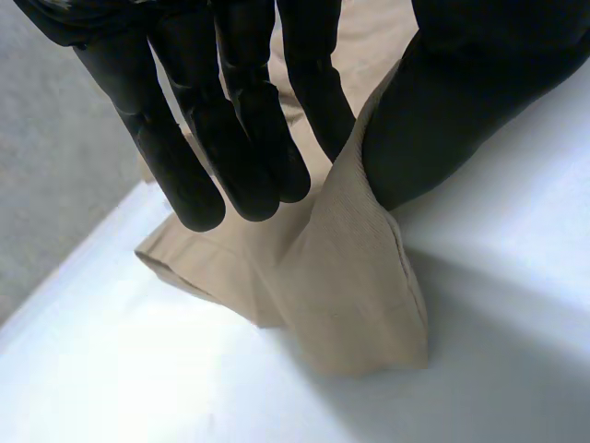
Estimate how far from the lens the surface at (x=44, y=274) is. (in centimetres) about 62.5 cm
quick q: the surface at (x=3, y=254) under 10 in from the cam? no
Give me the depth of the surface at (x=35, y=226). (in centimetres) about 60.2 cm
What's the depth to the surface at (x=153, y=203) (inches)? about 23.4 in
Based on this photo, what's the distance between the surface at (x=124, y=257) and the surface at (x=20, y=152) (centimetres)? about 24.6 cm
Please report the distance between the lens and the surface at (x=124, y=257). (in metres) about 0.540 m
